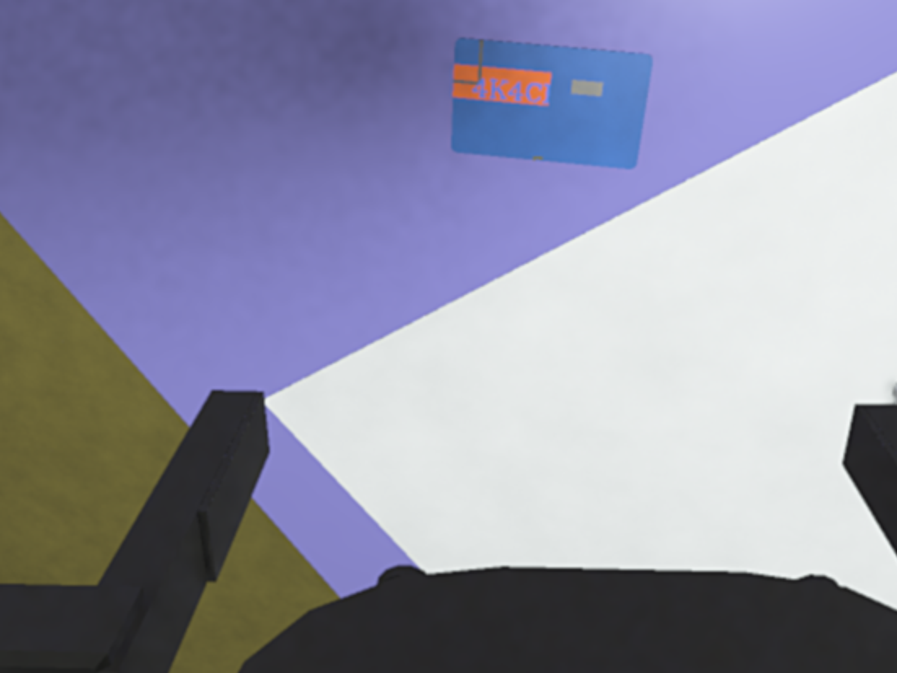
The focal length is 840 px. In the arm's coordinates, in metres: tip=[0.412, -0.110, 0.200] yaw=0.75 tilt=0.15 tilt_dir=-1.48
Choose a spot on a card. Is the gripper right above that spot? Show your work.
Card: at (549, 103)
Spot straight below the gripper: (580, 12)
Error right in the picture ≈ -0.011 m
Error up in the picture ≈ -0.041 m
Picture right, in the arm's axes = (cos(yaw), sin(yaw)) = (cos(0.75), sin(0.75)) = (0.732, 0.682)
Picture up, in the arm's axes = (-sin(yaw), cos(yaw)) = (-0.682, 0.732)
Move = error right × picture right + error up × picture up = -0.011 × (0.732, 0.682) + (-0.041) × (-0.682, 0.732) = (0.020, -0.038) m
New position = tip + move = (0.412, -0.110) + (0.020, -0.038) = (0.432, -0.148) m
Distance to move = √(0.020² + (-0.038)²) = 0.043 m
Lined up (within 0.02 m)? 0.043 ≥ 0.02, so no
